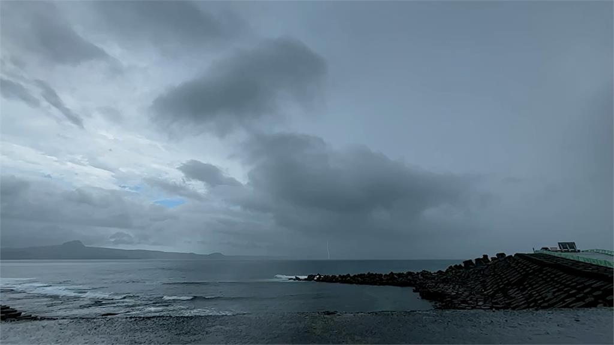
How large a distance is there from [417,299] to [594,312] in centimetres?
1956

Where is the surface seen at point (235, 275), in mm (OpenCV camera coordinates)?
(-15536, 22616, 70000)

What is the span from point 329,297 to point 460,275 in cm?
2097

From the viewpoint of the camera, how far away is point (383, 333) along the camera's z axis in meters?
7.75

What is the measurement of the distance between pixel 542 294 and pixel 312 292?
931 inches

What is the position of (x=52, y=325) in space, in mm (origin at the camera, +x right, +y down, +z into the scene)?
(-7820, 4707, 9836)

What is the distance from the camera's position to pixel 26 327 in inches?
386

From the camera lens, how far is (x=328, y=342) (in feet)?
23.9

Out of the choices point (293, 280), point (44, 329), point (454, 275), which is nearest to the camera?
point (44, 329)

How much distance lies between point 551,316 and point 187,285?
46.9 meters

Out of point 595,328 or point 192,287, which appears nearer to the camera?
point 595,328

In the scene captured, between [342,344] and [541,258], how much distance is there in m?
34.0

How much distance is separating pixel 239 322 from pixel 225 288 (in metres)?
34.9

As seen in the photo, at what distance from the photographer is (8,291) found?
122ft

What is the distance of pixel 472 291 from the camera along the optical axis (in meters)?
28.0

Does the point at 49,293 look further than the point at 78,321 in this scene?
Yes

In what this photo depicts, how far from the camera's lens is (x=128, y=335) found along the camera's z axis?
8602 millimetres

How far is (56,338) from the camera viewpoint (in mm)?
8484

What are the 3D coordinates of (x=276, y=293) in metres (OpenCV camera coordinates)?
(-3.45, 13.49, 35.75)

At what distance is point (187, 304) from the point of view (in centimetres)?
2644

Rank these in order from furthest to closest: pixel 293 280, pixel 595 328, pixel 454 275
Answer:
1. pixel 293 280
2. pixel 454 275
3. pixel 595 328

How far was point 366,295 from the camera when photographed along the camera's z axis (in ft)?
105
